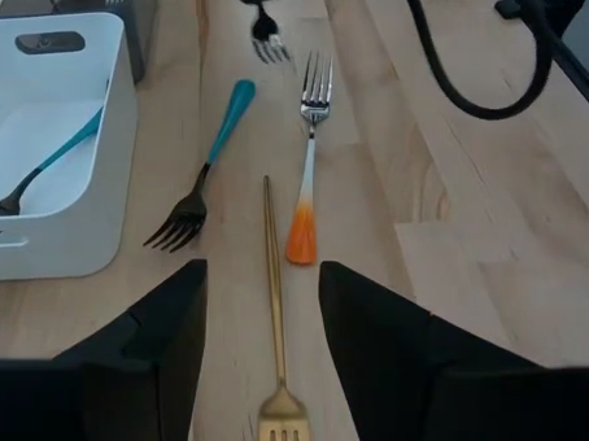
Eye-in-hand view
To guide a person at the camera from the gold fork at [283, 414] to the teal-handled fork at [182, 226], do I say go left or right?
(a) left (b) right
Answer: (a) left
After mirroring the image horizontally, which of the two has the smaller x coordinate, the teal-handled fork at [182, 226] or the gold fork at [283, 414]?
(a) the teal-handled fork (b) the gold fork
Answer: (b) the gold fork
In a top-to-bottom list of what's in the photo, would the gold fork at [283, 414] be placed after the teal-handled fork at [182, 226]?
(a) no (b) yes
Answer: (b) yes
